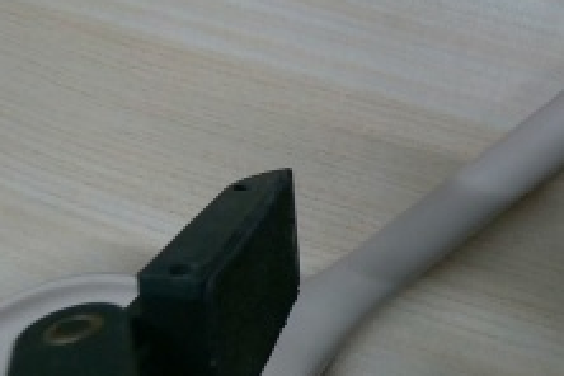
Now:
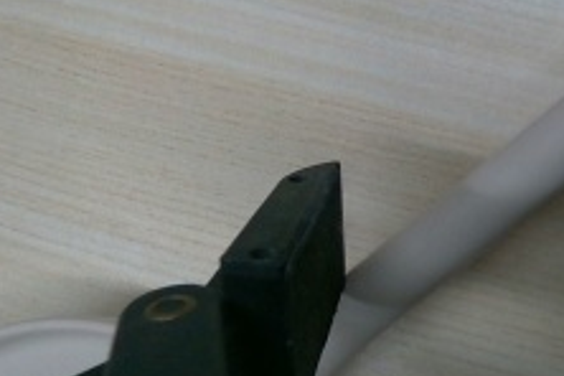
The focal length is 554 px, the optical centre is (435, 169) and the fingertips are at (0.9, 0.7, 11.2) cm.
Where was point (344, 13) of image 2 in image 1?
[370, 21]
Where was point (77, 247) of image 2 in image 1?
[125, 218]
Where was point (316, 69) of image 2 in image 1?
[343, 68]
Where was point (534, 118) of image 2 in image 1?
[533, 115]
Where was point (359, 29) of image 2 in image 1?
[383, 35]
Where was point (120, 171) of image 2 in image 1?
[166, 152]
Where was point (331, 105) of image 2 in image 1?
[356, 99]
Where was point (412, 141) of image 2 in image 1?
[426, 132]
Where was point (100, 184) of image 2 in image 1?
[147, 162]
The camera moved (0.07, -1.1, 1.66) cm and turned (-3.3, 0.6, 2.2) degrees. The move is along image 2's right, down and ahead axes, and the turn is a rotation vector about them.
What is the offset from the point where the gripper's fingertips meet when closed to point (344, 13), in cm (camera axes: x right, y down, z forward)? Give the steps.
Same point in image 1: (370, 21)
Lens distortion: small
Without the rotation = (370, 21) rotated by (3.3, -0.6, -2.2) degrees = (357, -11)
Disparity in y = -11 - 13 = -24 px
Pixels from centre = -11 - 169 = -180 px
Depth = (focal length * move down - pixels from centre * move ahead) / disparity = (554 * (-1.1) - (-180) * 1.66) / (-24) = (-609.4 - (-298.8)) / (-24) = -310.6 / (-24) = 12.9 cm
Right of the camera = (x - centre x) * depth / focal length = (344 - 435) * 12.9 / 554 = -2.1 cm
Down from the camera = (y - centre y) * depth / focal length = (13 - 169) * 12.9 / 554 = -3.6 cm
From the fingertips = (right, down, depth) - fingertips = (-2.1, -3.6, 12.9) - (0.9, 0.7, 11.2) = (-3.0, -4.3, 1.7) cm
Between the fingers? no
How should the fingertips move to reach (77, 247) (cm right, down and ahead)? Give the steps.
Same point in image 1: (125, 218)
Lens distortion: small
Without the rotation = (125, 218) rotated by (3.3, -0.6, -2.2) degrees = (120, 198)
Disparity in y = 198 - 247 = -49 px
Pixels from centre = 198 - 169 = 29 px
Depth = (focal length * move down - pixels from centre * move ahead) / disparity = (554 * (-1.1) - 29 * 1.66) / (-49) = (-609.4 - 48.14) / (-49) = -657.54 / (-49) = 13.4 cm
Right of the camera = (x - centre x) * depth / focal length = (77 - 435) * 13.4 / 554 = -8.7 cm
Down from the camera = (y - centre y) * depth / focal length = (247 - 169) * 13.4 / 554 = 1.9 cm
From the fingertips = (right, down, depth) - fingertips = (-8.7, 1.9, 13.4) - (0.9, 0.7, 11.2) = (-9.6, 1.2, 2.2) cm
Between the fingers? no
